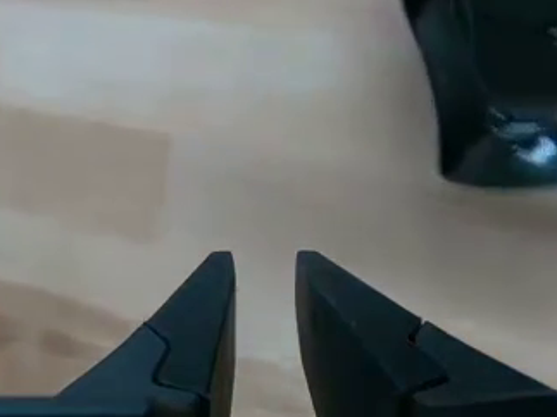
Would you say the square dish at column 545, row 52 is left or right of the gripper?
Right

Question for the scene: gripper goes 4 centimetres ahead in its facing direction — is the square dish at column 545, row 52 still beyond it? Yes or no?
Yes

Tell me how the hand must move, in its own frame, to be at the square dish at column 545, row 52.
Right 8.1 centimetres, up 3.5 centimetres, forward 6.8 centimetres

